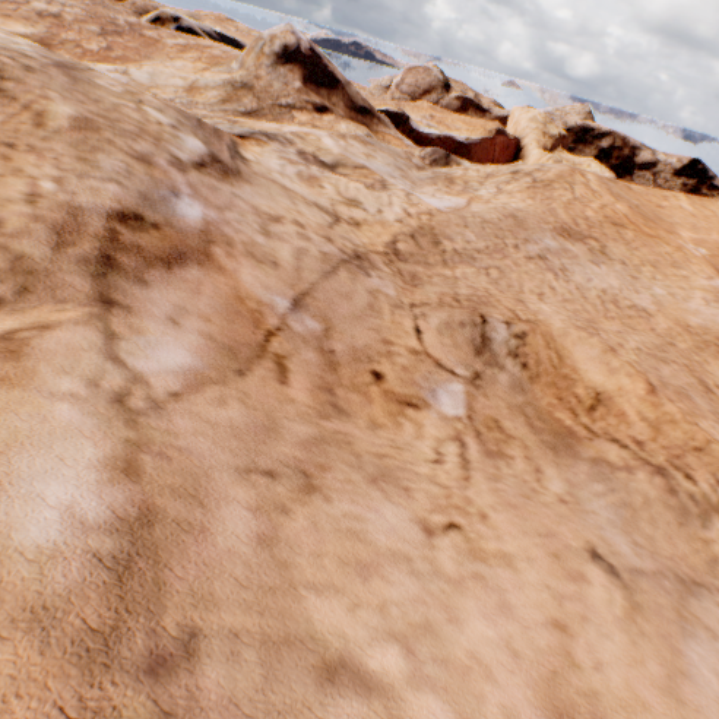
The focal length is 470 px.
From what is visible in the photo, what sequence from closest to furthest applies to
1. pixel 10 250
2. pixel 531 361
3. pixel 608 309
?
pixel 10 250, pixel 531 361, pixel 608 309

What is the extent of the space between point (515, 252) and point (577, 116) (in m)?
56.3

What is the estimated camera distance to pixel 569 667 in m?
2.28

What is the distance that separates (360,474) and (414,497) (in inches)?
17.6

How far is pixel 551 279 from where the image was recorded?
802 cm

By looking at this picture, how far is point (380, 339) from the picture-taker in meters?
5.53

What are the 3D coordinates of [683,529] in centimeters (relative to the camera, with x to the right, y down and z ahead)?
(323, 170, 429)

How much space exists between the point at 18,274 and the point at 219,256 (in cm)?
172

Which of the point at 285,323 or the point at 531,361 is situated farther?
the point at 531,361

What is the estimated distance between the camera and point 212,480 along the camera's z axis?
2.52 m

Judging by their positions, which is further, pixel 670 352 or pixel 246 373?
pixel 670 352

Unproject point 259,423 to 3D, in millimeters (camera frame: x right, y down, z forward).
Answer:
(-699, 462, 3396)

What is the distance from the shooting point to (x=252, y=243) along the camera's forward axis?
5583 millimetres

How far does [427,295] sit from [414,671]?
17.9ft

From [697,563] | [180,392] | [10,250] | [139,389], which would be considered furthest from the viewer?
[697,563]

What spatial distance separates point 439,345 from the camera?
5994mm

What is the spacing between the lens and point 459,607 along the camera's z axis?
2.42 m

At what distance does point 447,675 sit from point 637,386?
5.35m

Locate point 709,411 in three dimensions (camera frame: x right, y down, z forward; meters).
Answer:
(4.70, 0.70, 5.84)

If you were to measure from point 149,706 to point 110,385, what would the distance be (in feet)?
6.28

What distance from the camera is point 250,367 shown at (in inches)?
160

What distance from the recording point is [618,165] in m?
49.9

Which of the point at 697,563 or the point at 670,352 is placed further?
the point at 670,352
